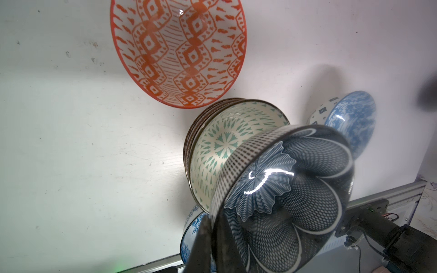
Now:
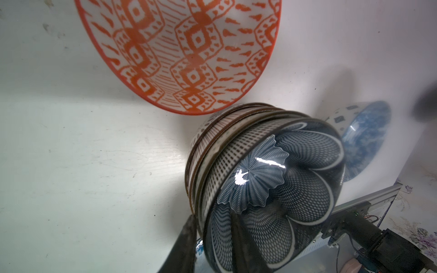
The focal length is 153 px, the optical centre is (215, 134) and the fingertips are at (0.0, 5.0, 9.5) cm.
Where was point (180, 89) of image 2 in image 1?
[180, 93]
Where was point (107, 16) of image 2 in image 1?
[131, 49]
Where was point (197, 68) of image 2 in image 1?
[193, 77]
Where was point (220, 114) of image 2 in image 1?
[209, 109]
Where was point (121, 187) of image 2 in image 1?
[141, 173]
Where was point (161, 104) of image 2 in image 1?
[165, 101]
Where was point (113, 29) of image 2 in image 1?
[134, 56]
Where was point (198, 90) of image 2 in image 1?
[194, 92]
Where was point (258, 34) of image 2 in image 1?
[234, 48]
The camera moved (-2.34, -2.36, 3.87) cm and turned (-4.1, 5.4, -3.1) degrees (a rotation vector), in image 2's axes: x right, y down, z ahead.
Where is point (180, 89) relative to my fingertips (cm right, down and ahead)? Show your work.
In image 1: (180, 93)
Lens distortion: small
Corrected for the turn = (180, 93) rotated by (4.1, -5.4, 3.1) degrees = (166, 77)
Parallax in x = 166 - 180 = -14 px
Pixels from centre = 166 - 215 = -49 px
Depth = (focal length * move right - pixels from centre * move ahead) / parallax = (153 * (-2.34) - (-49) * 3.87) / (-14) = (-358.02 - (-189.63)) / (-14) = -168.39 / (-14) = 12.0 cm
Right of the camera ≈ -2.8 cm
Down from the camera ≈ -3.3 cm
Offset = (right, down, depth) - fingertips = (-2.8, -3.3, 12.0) - (0.0, 5.0, 9.5) = (-2.8, -8.3, 2.5) cm
Would closing now pinch that exact spot? no
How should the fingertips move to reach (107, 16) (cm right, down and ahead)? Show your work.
In image 1: (131, 49)
Lens distortion: small
Corrected for the turn = (131, 49) rotated by (4.1, -5.4, 3.1) degrees = (112, 23)
Parallax in y = 23 - 16 = 7 px, too small to triangulate
Depth ≈ 8.6 cm
Right of the camera ≈ -6.1 cm
Down from the camera ≈ -6.2 cm
Offset = (right, down, depth) - fingertips = (-6.1, -6.2, 8.6) - (0.0, 5.0, 9.5) = (-6.1, -11.2, -0.9) cm
Would closing now pinch that exact spot? no
